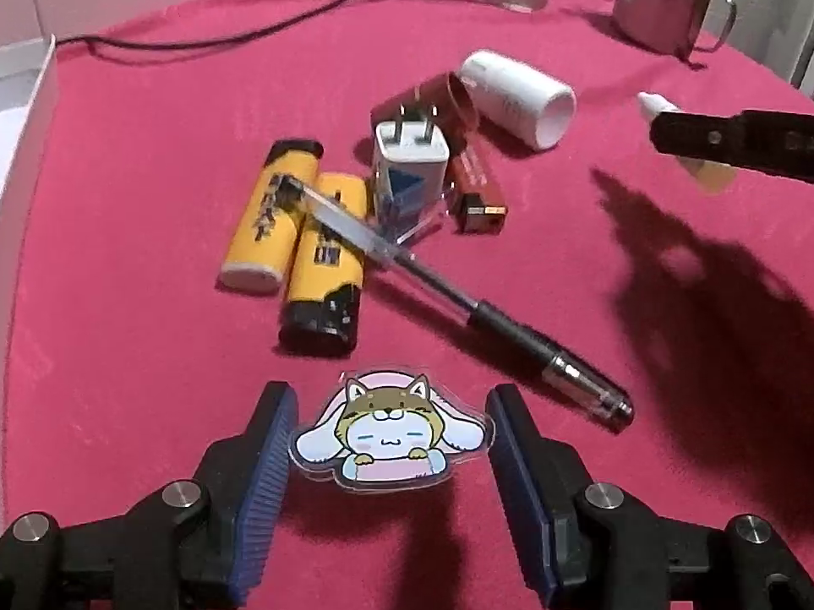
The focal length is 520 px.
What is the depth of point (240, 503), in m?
0.075
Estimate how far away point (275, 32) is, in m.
0.332
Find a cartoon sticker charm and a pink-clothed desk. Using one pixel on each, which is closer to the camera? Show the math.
Cartoon sticker charm: at (388, 440), depth ≈ 10.7 cm
Pink-clothed desk: at (160, 246), depth ≈ 18.6 cm
Comparison: 10.7 < 18.6
Closer: cartoon sticker charm
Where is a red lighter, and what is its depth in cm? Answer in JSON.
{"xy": [481, 182], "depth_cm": 21.1}
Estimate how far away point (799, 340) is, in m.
0.185
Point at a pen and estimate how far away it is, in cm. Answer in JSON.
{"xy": [517, 340], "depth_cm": 16.0}
